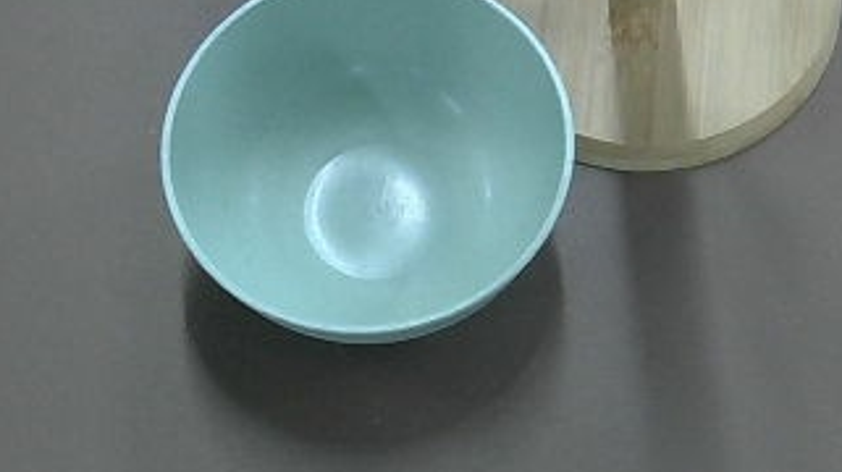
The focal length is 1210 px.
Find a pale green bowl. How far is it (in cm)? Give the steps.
Pixel: (368, 142)
Endpoints: (227, 290), (505, 12)
Size in the image = sqrt((505 - 227)**2 + (290 - 12)**2) = 393 px
True size ~ 13.2 cm
Distance from the camera = focal length * true size / size in the image = 1210 * 13.2 / 393 = 40.6 cm
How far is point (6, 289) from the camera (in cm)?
44.4
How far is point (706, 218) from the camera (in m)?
0.438
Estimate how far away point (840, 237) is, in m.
0.433
